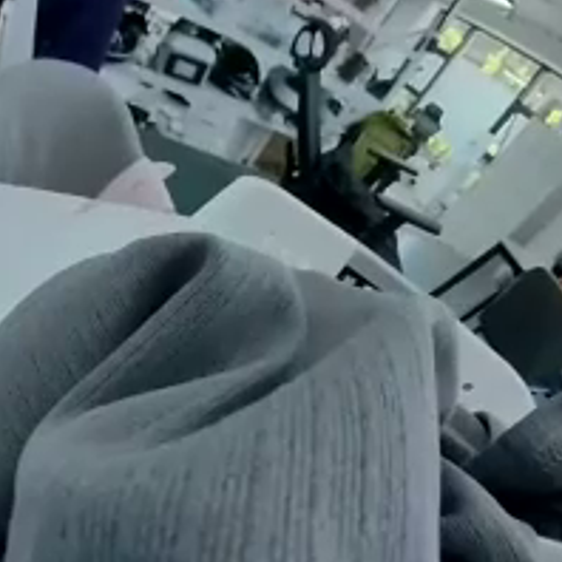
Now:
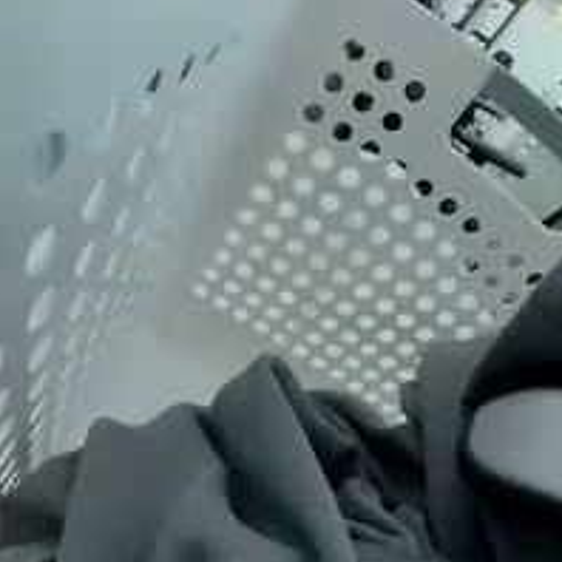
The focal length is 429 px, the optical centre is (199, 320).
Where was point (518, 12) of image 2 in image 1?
[446, 66]
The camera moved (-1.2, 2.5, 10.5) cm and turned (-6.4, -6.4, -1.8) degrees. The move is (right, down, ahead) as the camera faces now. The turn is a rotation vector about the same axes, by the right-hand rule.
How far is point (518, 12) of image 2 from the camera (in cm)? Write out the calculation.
Match in image 1: (446, 66)
Lens distortion: too large to triangulate
Estimated depth ≈ 414.6 cm
